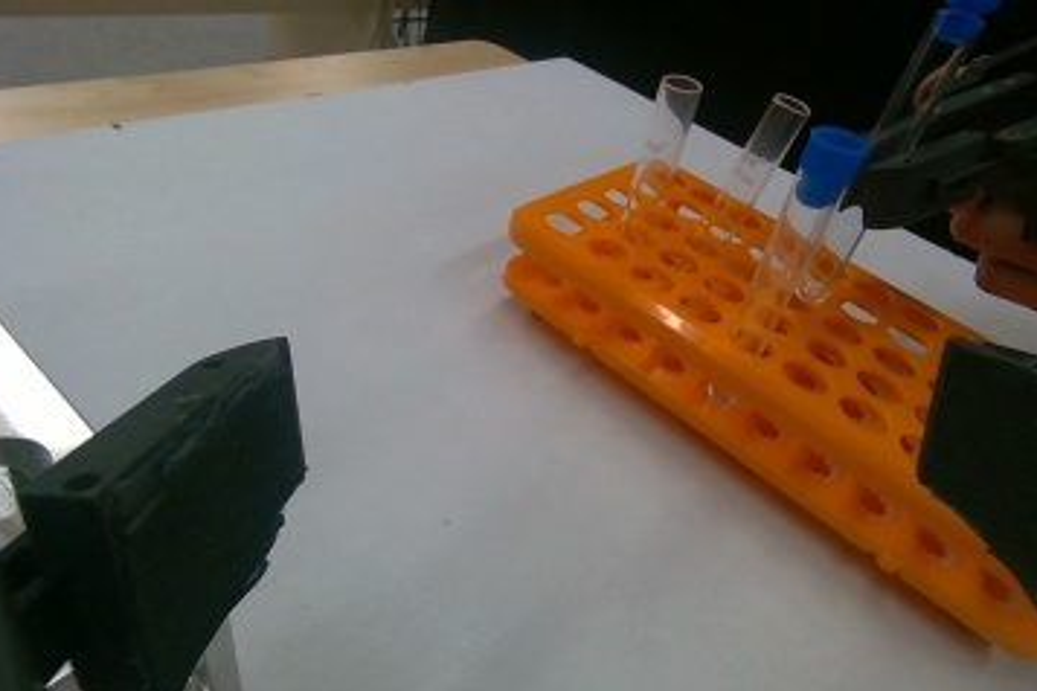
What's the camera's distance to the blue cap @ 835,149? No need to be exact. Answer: About 18 centimetres.
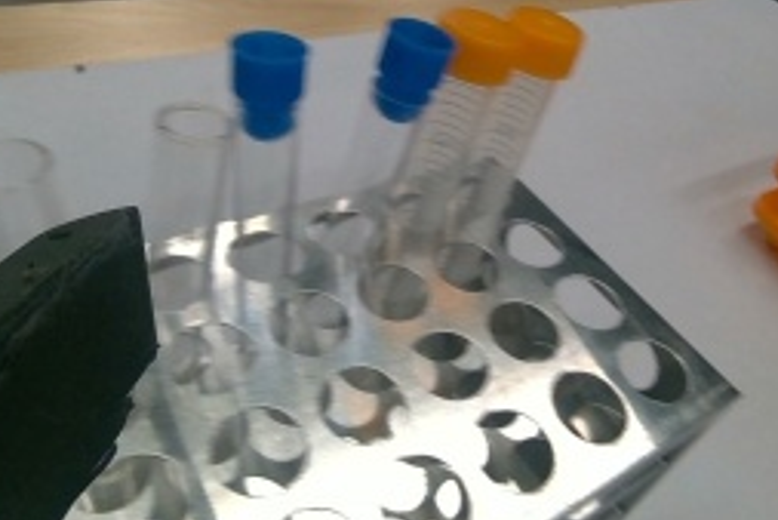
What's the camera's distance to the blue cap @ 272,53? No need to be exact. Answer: About 13 centimetres.
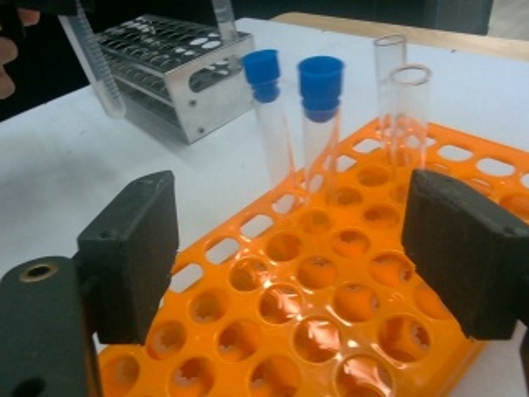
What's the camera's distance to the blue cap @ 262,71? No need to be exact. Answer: About 15 centimetres.
